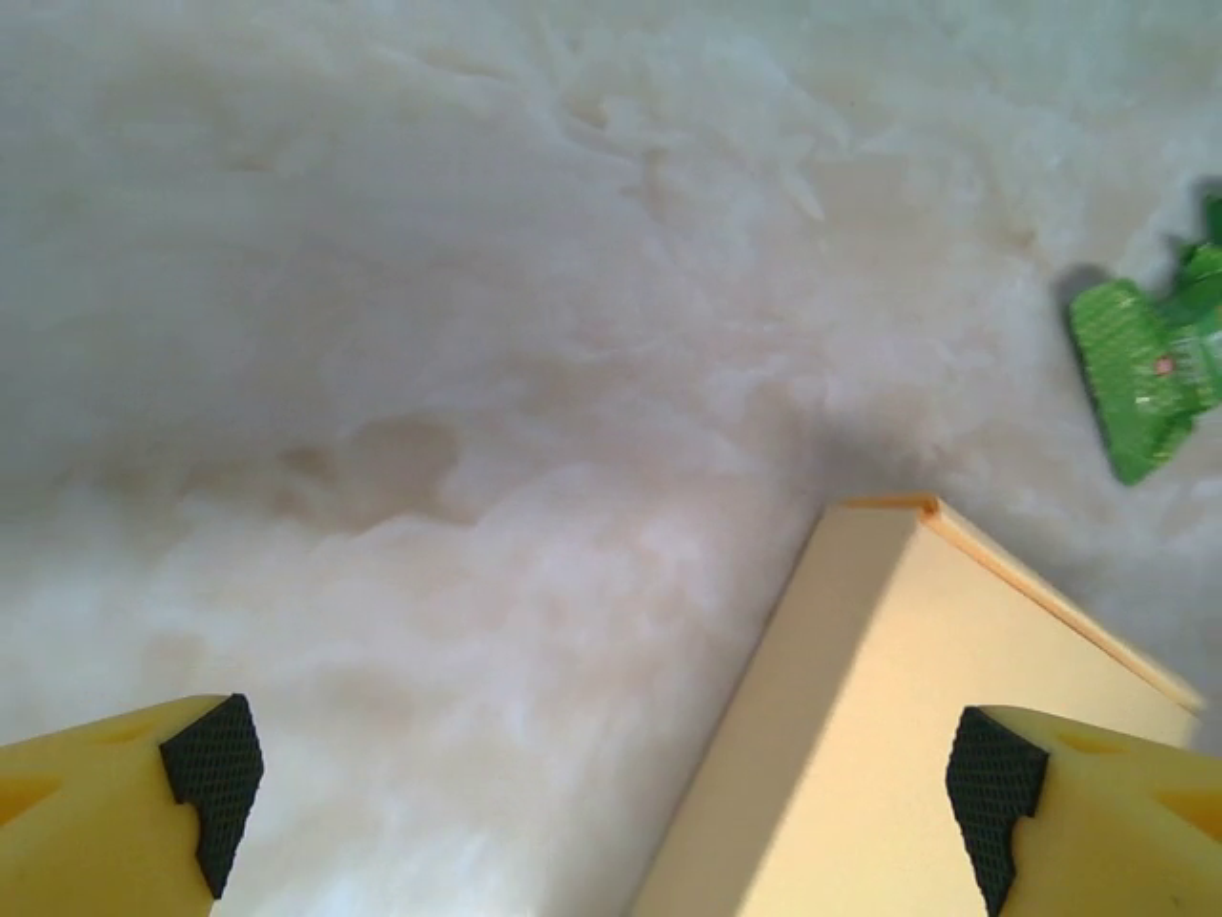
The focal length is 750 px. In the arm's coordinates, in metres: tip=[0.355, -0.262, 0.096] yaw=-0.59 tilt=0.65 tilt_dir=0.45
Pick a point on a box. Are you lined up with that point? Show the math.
Box: at (905, 621)
Going straight down, the gripper lands at: (464, 641)
Error right in the image ≈ 0.092 m
Error up in the image ≈ 0.007 m
Image right, in the arm's axes = (cos(yaw), sin(yaw)) = (cos(-0.59), sin(-0.59)) = (0.831, -0.556)
Image up, in the arm's axes = (-sin(yaw), cos(yaw)) = (0.556, 0.831)
Move = error right × image right + error up × image up = 0.092 × (0.831, -0.556) + 0.007 × (0.556, 0.831) = (0.080, -0.045) m
New position = tip + move = (0.355, -0.262) + (0.080, -0.045) = (0.435, -0.307) m
Length of the move = √(0.080² + (-0.045)²) = 0.092 m
Lined up (within 0.02 m)? 0.092 ≥ 0.02, so no
